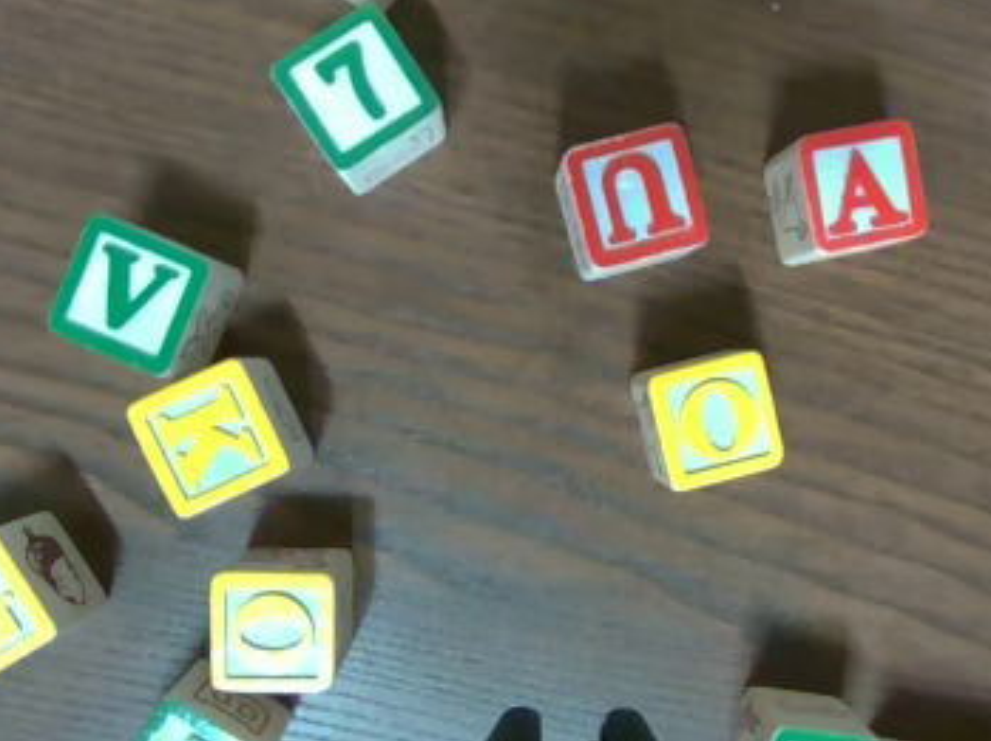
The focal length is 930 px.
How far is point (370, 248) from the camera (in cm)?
24.8
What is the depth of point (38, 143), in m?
0.24
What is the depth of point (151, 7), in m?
0.24
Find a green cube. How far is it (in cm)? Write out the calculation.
Position in the image: (143, 308)
Opposite edges: (121, 359), (171, 241)
Size in the image = sqrt((171 - 121)**2 + (359 - 241)**2) = 128 px
True size ~ 3.0 cm
Depth = focal length * true size / size in the image = 930 * 3.0 / 128 = 21.8 cm
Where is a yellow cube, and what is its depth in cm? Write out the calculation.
Position in the image: (220, 432)
Opposite edges: (190, 375), (247, 489)
Size in the image = sqrt((247 - 190)**2 + (489 - 375)**2) = 127 px
True size ~ 3.0 cm
Depth = focal length * true size / size in the image = 930 * 3.0 / 127 = 22.0 cm
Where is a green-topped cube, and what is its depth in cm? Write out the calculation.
Position in the image: (350, 80)
Opposite edges: (309, 136), (416, 65)
Size in the image = sqrt((416 - 309)**2 + (136 - 65)**2) = 128 px
True size ~ 3.0 cm
Depth = focal length * true size / size in the image = 930 * 3.0 / 128 = 21.8 cm
